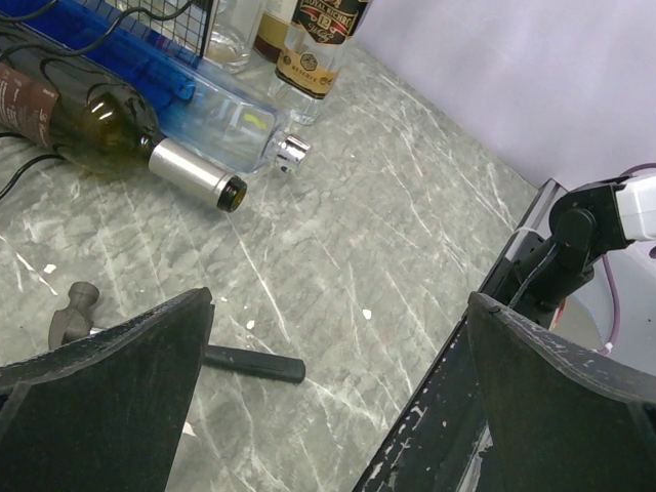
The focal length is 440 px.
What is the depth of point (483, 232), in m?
0.555
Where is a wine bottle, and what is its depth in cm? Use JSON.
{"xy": [51, 96], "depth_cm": 29.8}
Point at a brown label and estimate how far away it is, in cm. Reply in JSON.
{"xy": [329, 31], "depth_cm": 44.3}
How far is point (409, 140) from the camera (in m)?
0.612
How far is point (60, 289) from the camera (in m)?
0.297
